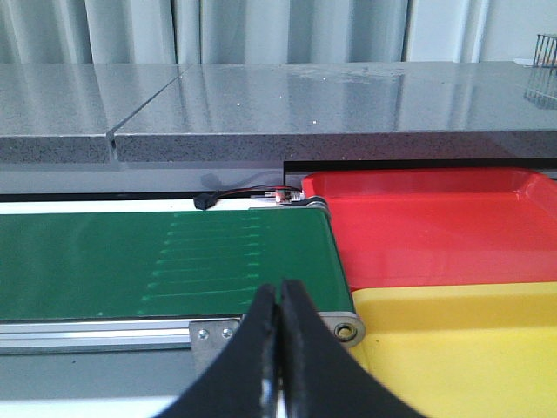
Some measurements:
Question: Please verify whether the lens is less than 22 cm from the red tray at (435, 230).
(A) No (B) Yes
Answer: A

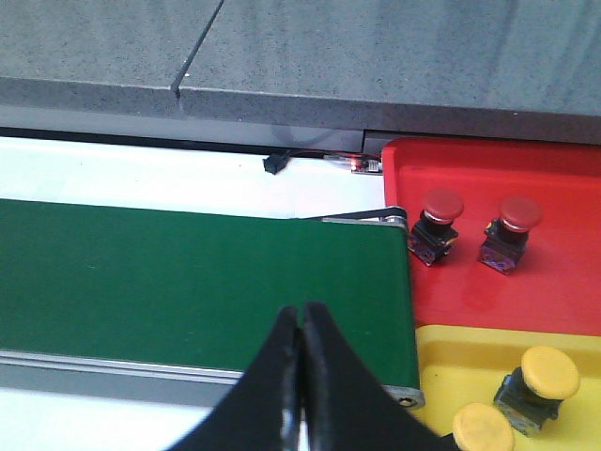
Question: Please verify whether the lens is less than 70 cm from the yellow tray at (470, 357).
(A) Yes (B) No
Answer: A

